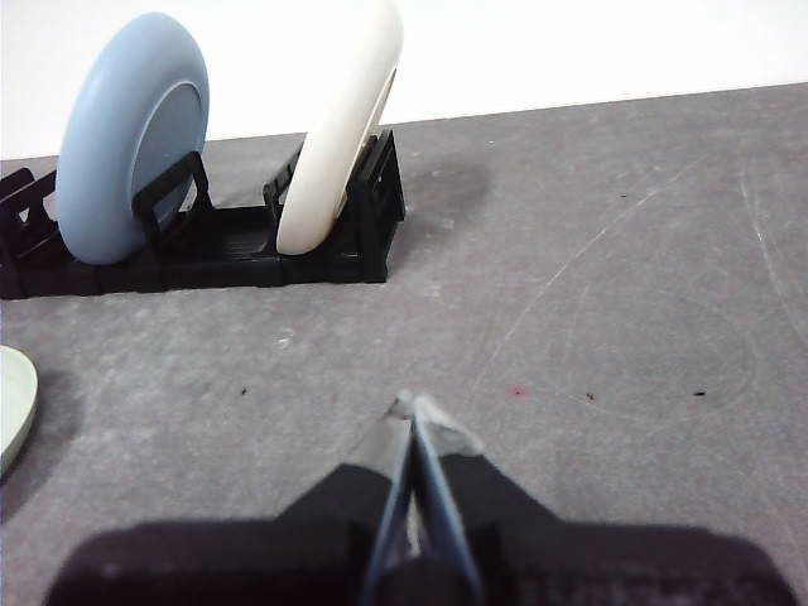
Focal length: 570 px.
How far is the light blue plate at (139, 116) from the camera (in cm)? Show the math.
Actual size ≈ 17.6 cm
Edge pixels: (65, 244), (190, 36)
Size in pixels = √((190 − 65)² + (244 − 36)²) = 243 px
Distance from the camera = focal length × actual size / size in pixels = 570 × 17.6 / 243 = 41.3 cm
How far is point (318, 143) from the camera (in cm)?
33.9
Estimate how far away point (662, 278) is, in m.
0.37
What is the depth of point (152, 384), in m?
0.35
